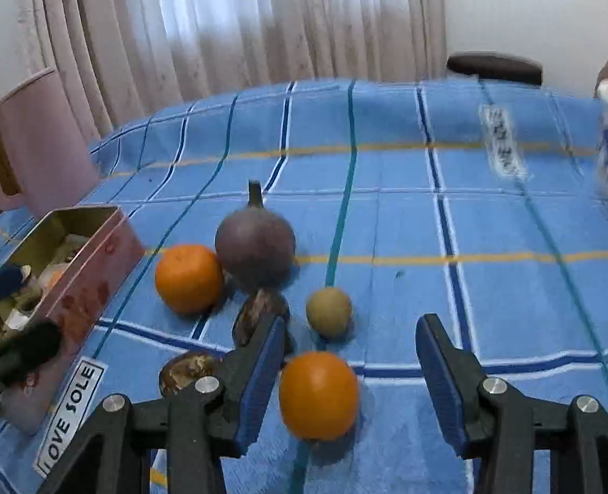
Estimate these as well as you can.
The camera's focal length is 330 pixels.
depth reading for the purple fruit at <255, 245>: 190 millimetres.
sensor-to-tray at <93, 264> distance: 216 millimetres.
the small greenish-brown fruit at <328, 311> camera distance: 164 millimetres.
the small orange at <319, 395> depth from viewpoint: 118 millimetres.
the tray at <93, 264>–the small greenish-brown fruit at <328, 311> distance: 184 millimetres.
